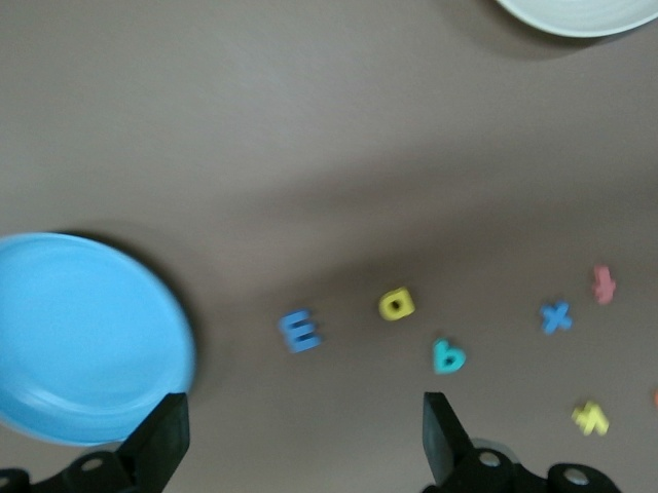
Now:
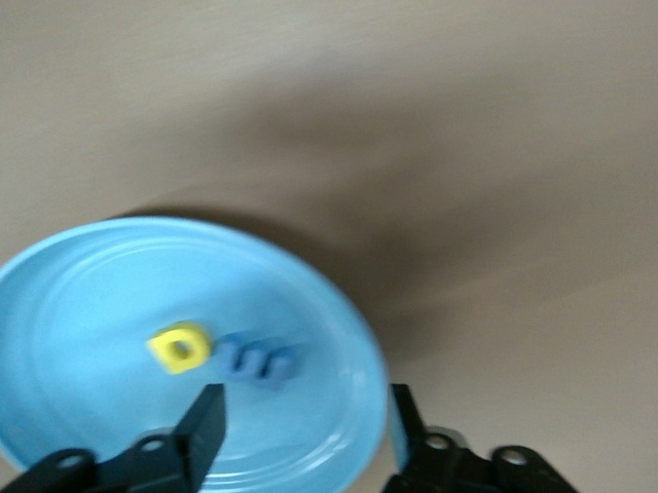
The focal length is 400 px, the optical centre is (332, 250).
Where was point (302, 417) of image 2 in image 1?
[149, 367]
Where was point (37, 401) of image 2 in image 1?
out of view
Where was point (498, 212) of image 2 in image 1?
[262, 250]
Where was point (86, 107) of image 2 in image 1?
[39, 176]
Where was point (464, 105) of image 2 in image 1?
[237, 192]
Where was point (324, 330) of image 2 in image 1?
[159, 309]
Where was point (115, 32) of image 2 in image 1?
[58, 143]
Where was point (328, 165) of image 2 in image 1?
[166, 217]
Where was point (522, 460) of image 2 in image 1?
on the gripper
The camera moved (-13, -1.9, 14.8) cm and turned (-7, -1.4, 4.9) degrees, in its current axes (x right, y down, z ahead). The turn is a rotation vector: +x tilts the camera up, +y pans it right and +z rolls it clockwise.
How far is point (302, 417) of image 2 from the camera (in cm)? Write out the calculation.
In image 1: (149, 367)
Lens distortion: small
Corrected for the turn = (149, 367) rotated by (7, 1.4, -4.9) degrees = (174, 329)
Disparity in x = 174 − 302 = -128 px
Pixels from centre = 174 − 332 = -158 px
Depth = (focal length × move right − pixels from centre × move ahead) ÷ disparity = (400 × (-13) − (-158) × 14.8) ÷ (-128) = (-5200 − (-2338.4)) ÷ (-128) = -2861.6 ÷ (-128) = 22.4 cm
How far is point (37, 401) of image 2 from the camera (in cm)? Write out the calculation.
In image 1: out of view, so can't triangulate
Depth by eye ≈ 20.4 cm
